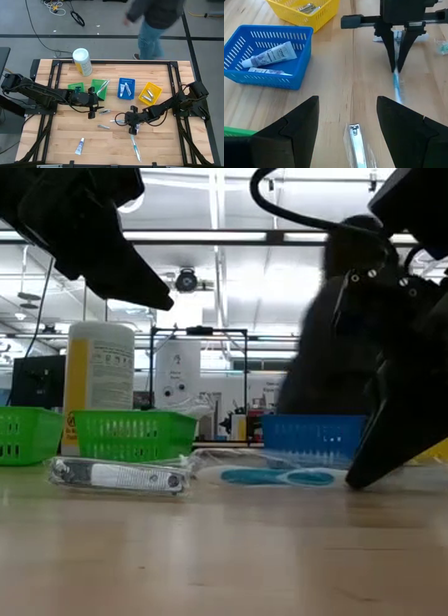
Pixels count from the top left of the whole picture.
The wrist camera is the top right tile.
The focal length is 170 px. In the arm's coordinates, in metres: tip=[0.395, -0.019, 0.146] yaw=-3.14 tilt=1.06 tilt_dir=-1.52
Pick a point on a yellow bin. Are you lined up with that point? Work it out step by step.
Yellow bin: pixel (321, 11)
Where the gripper would land if it went straight down: (351, 162)
Gap right in the picture ≈ -0.044 m
Gap up in the picture ≈ 0.270 m
Picture right, in the arm's axes = (cos(yaw), sin(yaw)) = (cos(-3.14), sin(-3.14)) = (-1.000, -0.002)
Picture up, in the arm's axes = (-sin(yaw), cos(yaw)) = (0.002, -1.000)
Move = gap right × picture right + gap up × picture up = -0.044 × (-1.000, -0.002) + 0.270 × (0.002, -1.000) = (0.045, -0.270) m
Target = tip + move = (0.395, -0.019) + (0.045, -0.270) = (0.440, -0.289) m
Length of the move = √(0.045² + (-0.270)²) = 0.274 m
Lined up (within 0.02 m)? 0.274 ≥ 0.02, so no
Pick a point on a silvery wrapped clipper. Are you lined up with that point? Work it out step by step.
Silvery wrapped clipper: pixel (356, 142)
Where the gripper would land if it went straight down: (351, 162)
Gap right in the picture ≈ 0.007 m
Gap up in the picture ≈ 0.024 m
Picture right, in the arm's axes = (cos(yaw), sin(yaw)) = (cos(-3.14), sin(-3.14)) = (-1.000, -0.002)
Picture up, in the arm's axes = (-sin(yaw), cos(yaw)) = (0.002, -1.000)
Move = gap right × picture right + gap up × picture up = 0.007 × (-1.000, -0.002) + 0.024 × (0.002, -1.000) = (-0.007, -0.024) m
Target = tip + move = (0.395, -0.019) + (-0.007, -0.024) = (0.388, -0.043) m
Length of the move = √((-0.007)² + (-0.024)²) = 0.025 m
Lined up (within 0.02 m)? 0.025 ≥ 0.02, so no
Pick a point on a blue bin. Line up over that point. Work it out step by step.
Blue bin: pixel (233, 62)
Where the gripper would land if it went straight down: (351, 162)
Gap right in the picture ≈ -0.206 m
Gap up in the picture ≈ 0.161 m
Picture right, in the arm's axes = (cos(yaw), sin(yaw)) = (cos(-3.14), sin(-3.14)) = (-1.000, -0.002)
Picture up, in the arm's axes = (-sin(yaw), cos(yaw)) = (0.002, -1.000)
Move = gap right × picture right + gap up × picture up = -0.206 × (-1.000, -0.002) + 0.161 × (0.002, -1.000) = (0.206, -0.161) m
Target = tip + move = (0.395, -0.019) + (0.206, -0.161) = (0.601, -0.180) m
Length of the move = √(0.206² + (-0.161)²) = 0.261 m
Lined up before moving (within 0.02 m)? 0.261 ≥ 0.02, so no
